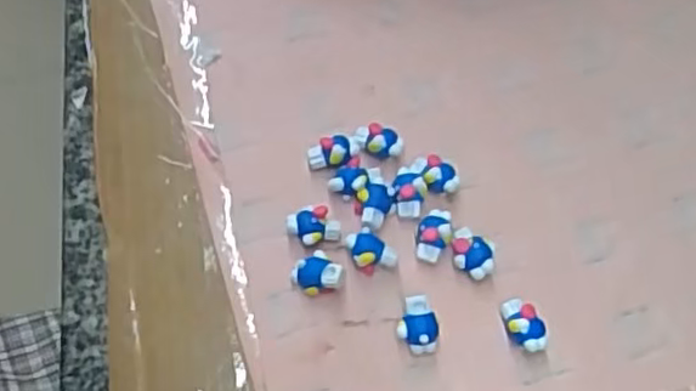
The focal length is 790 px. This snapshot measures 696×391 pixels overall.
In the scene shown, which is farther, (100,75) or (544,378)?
(100,75)

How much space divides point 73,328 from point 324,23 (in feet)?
0.60

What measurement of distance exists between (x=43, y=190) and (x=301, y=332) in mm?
2094

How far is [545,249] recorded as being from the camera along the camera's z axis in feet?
1.09

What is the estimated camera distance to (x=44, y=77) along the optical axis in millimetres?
1950

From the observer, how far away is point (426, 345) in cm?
29.8

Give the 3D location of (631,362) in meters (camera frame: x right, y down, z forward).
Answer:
(0.110, 0.065, 0.309)

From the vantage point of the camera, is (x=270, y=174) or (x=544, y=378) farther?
(x=270, y=174)

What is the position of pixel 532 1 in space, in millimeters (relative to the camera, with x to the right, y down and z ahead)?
(91, -95, 397)

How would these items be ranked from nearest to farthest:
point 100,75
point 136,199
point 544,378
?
1. point 544,378
2. point 136,199
3. point 100,75

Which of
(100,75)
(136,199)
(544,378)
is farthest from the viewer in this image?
(100,75)

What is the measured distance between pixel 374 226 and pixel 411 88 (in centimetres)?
8.0

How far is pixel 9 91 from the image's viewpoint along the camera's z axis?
199.3cm

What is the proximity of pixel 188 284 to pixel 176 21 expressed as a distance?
0.14 meters

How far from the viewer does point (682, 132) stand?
1.192 ft

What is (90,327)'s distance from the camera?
311 mm

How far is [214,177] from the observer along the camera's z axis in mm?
337

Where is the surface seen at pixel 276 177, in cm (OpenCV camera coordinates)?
(-3.1, -0.8, 33.9)

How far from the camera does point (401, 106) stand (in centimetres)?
36.4

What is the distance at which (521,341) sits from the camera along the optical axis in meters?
0.30

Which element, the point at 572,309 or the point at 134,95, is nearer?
the point at 572,309

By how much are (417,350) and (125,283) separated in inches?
4.76

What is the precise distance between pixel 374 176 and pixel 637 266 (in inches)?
4.53
